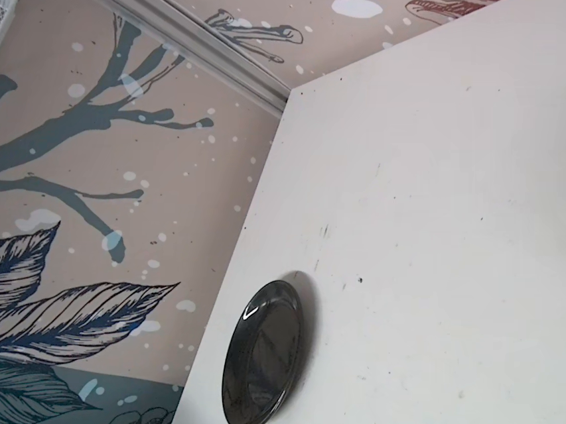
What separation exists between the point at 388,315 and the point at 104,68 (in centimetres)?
53.3

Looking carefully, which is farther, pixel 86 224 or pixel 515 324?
pixel 86 224

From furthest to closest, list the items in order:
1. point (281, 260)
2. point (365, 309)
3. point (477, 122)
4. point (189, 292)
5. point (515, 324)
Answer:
point (189, 292) → point (281, 260) → point (365, 309) → point (477, 122) → point (515, 324)

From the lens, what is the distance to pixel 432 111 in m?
0.408

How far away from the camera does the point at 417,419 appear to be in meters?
0.288

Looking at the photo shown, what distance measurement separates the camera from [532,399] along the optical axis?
221mm

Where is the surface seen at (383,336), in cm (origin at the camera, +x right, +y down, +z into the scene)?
(8.2, 9.5, 35.0)

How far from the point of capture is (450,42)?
42.3 cm

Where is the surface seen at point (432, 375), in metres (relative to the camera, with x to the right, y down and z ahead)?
(0.104, 0.109, 0.292)

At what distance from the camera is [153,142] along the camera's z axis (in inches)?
28.77

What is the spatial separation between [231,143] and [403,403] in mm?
547

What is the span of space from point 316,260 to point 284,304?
54 millimetres

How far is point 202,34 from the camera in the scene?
2.386ft

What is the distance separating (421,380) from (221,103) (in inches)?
22.47

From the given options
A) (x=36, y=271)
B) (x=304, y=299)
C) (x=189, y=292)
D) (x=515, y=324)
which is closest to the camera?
(x=515, y=324)

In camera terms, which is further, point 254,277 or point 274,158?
point 274,158

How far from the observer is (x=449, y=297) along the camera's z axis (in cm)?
30.5

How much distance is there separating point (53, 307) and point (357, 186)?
44.6 cm

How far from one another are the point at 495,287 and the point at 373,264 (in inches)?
5.42

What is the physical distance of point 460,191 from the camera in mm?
335

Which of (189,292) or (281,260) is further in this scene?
(189,292)

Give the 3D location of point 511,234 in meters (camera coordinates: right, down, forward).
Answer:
(0.155, 0.014, 0.277)

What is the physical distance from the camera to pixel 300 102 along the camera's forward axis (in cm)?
68.8
